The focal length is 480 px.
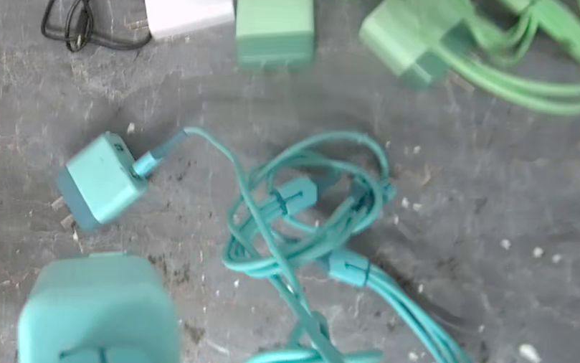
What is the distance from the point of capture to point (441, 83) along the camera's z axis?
301 millimetres

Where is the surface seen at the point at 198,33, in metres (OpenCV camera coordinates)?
(-0.056, -0.088, 0.301)

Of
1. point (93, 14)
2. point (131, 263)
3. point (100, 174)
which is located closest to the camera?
point (131, 263)

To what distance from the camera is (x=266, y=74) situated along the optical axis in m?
0.300

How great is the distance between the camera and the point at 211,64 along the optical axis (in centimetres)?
30.0

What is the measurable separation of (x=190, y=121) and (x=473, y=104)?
15.0cm

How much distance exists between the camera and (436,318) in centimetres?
30.2

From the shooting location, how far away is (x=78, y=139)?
0.300 m

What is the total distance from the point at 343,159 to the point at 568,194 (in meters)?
0.102

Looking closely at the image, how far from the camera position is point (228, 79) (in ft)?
0.986

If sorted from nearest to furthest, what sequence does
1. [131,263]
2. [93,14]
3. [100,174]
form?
[131,263]
[100,174]
[93,14]

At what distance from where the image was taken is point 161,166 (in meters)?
0.300

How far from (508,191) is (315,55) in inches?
4.55

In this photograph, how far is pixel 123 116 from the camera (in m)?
0.300

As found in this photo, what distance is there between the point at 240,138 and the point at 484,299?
0.473 ft

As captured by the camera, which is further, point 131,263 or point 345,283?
point 345,283

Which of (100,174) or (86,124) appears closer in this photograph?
(100,174)

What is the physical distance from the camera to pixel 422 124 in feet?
0.988

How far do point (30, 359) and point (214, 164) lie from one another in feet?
0.775

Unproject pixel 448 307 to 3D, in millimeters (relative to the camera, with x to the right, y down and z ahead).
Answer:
(75, 60, 302)

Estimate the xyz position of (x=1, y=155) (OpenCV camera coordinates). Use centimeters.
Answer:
(-20.0, -1.5, 29.9)

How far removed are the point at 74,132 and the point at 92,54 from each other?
0.052 meters
